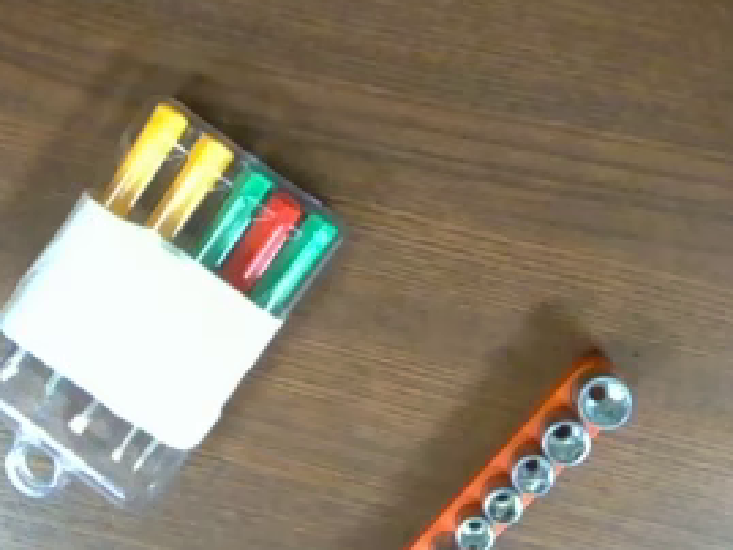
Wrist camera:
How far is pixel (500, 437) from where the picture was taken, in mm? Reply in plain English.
The distance between the lens and pixel (500, 437) is 285 mm.

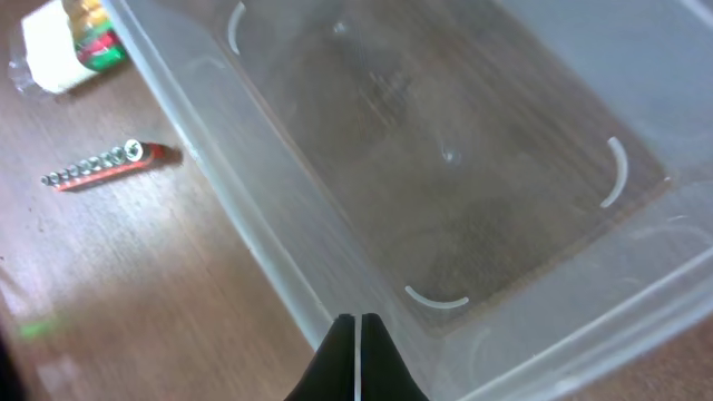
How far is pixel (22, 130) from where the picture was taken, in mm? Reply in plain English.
The distance between the lens and pixel (22, 130) is 360 mm.

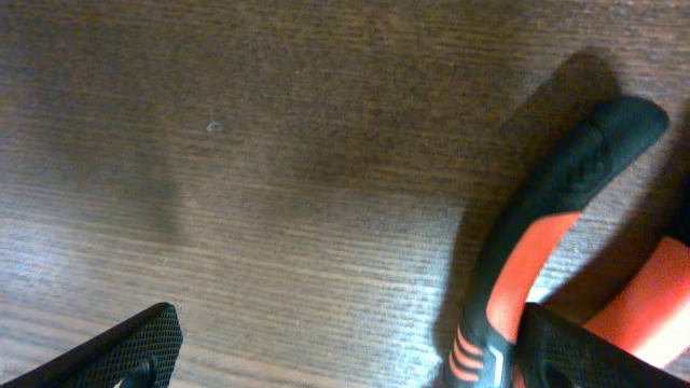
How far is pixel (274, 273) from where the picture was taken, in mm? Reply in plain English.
The distance between the lens and pixel (274, 273) is 111 mm.

